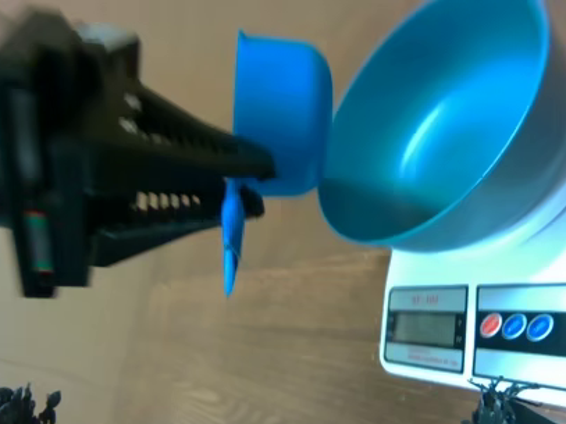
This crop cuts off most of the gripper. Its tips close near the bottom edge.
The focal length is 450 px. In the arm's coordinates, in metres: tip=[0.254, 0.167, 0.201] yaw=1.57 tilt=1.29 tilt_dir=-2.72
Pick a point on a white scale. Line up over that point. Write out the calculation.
White scale: at (505, 305)
Spot straight below the gripper: below the picture
Gap right in the picture: about -0.025 m
Gap up in the picture: about 0.104 m
Picture right, in the arm's axes = (cos(yaw), sin(yaw)) = (cos(1.57), sin(1.57)) = (0.001, 1.000)
Picture up, in the arm's axes = (-sin(yaw), cos(yaw)) = (-1.000, 0.001)
Move = gap right * picture right + gap up * picture up = -0.025 * (0.001, 1.000) + 0.104 * (-1.000, 0.001) = (-0.104, -0.025) m
Target = tip + move = (0.254, 0.167) + (-0.104, -0.025) = (0.150, 0.142) m
Length of the move = sqrt((-0.104)^2 + (-0.025)^2) = 0.107 m
Already lined up (within 0.02 m)? 0.107 >= 0.02, so no
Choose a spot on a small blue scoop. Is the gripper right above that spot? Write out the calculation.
Small blue scoop: at (283, 74)
Spot straight below the gripper: below the picture
Gap right in the picture: about -0.009 m
Gap up in the picture: about 0.155 m
Picture right, in the arm's axes = (cos(yaw), sin(yaw)) = (cos(1.57), sin(1.57)) = (0.001, 1.000)
Picture up, in the arm's axes = (-sin(yaw), cos(yaw)) = (-1.000, 0.001)
Move = gap right * picture right + gap up * picture up = -0.009 * (0.001, 1.000) + 0.155 * (-1.000, 0.001) = (-0.155, -0.009) m
Target = tip + move = (0.254, 0.167) + (-0.155, -0.009) = (0.099, 0.158) m
Length of the move = sqrt((-0.155)^2 + (-0.009)^2) = 0.155 m
Lined up (within 0.02 m)? 0.155 >= 0.02, so no
